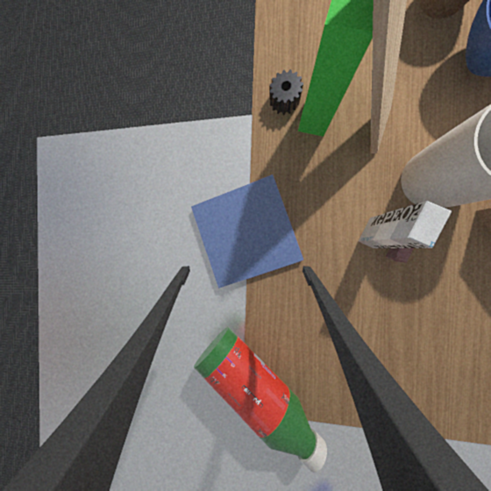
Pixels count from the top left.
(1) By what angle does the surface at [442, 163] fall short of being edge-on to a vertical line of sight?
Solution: 1°
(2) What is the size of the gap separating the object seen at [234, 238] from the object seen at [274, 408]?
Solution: 4.6 cm
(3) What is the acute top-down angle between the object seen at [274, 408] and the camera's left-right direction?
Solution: 43°
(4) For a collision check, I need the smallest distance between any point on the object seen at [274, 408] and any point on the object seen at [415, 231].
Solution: 17.5 cm
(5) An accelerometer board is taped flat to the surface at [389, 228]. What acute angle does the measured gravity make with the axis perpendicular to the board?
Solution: 90°
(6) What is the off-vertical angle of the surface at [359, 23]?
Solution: 90°
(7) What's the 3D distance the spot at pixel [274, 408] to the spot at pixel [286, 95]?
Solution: 33.1 cm
